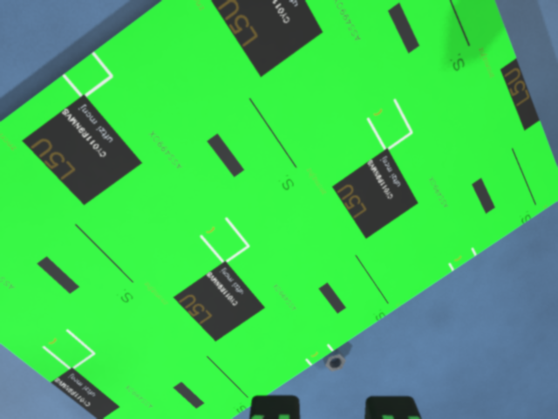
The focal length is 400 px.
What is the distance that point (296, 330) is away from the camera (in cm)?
18.0

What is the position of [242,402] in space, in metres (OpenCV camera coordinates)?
(-0.017, 0.090, 0.188)

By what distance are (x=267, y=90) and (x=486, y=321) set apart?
17.5 cm

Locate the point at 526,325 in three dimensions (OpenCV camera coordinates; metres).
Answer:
(0.139, 0.065, 0.227)

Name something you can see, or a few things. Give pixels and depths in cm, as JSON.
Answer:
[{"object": "nut", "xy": [335, 363], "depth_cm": 21.0}, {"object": "book", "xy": [255, 192], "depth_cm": 15.5}]

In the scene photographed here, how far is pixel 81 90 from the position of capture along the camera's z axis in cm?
13.3

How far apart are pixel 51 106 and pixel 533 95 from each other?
196 millimetres

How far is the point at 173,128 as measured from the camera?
5.60 inches

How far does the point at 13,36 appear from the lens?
0.460 feet

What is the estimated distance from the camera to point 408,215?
0.170 metres

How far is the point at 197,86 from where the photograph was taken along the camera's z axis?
13.9 centimetres

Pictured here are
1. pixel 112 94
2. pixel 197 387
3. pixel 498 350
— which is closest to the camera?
pixel 112 94

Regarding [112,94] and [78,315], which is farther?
[78,315]

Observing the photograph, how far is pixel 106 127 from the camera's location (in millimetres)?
138

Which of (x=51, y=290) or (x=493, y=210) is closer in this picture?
(x=51, y=290)

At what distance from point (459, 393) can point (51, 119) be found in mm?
250

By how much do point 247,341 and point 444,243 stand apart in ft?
0.318

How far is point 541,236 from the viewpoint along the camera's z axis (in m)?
0.208
